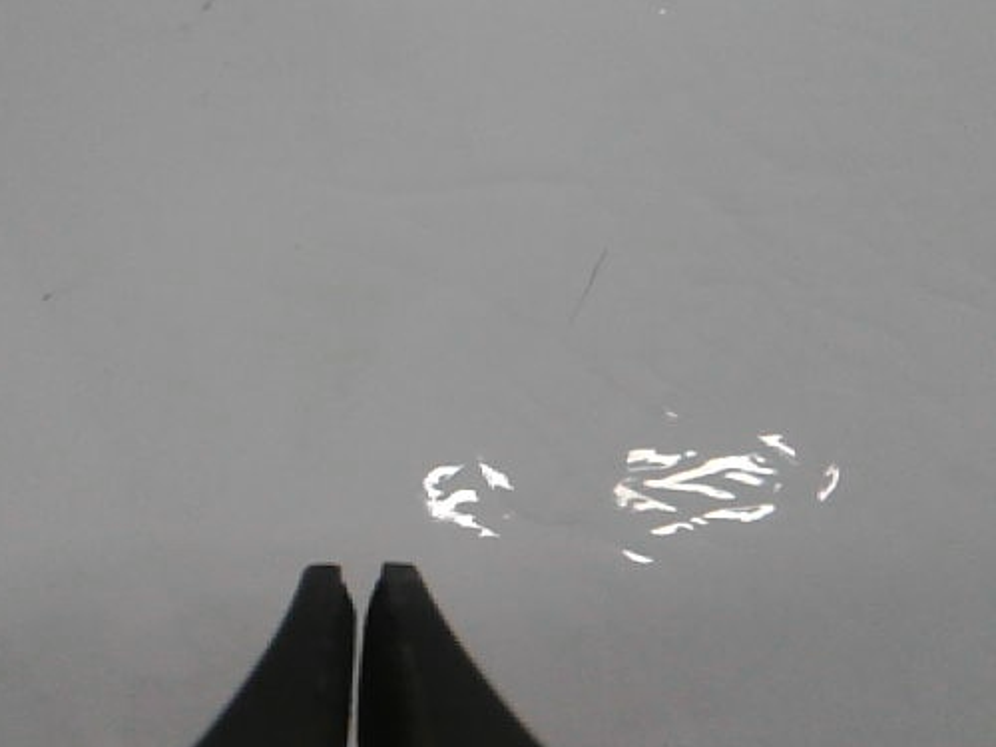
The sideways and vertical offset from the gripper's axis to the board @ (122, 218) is 4.8 cm to the left and 2.6 cm up.
